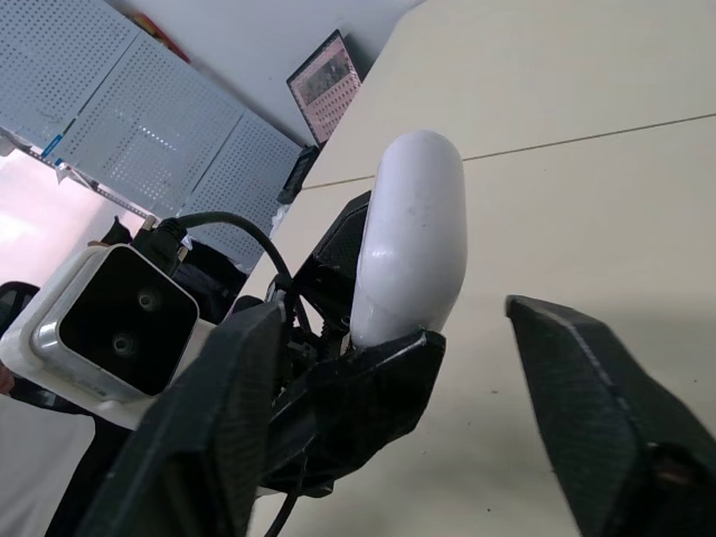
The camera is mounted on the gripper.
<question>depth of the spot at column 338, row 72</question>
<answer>Roughly 92 centimetres</answer>
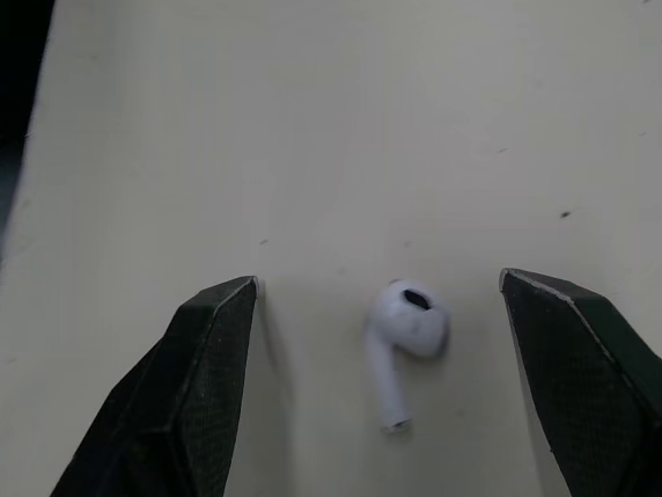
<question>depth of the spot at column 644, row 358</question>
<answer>Roughly 6 centimetres</answer>
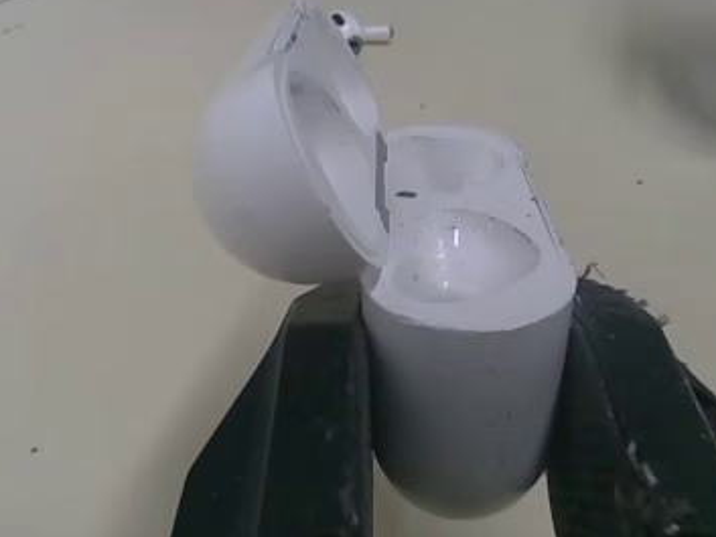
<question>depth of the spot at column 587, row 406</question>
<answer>Roughly 7 centimetres</answer>
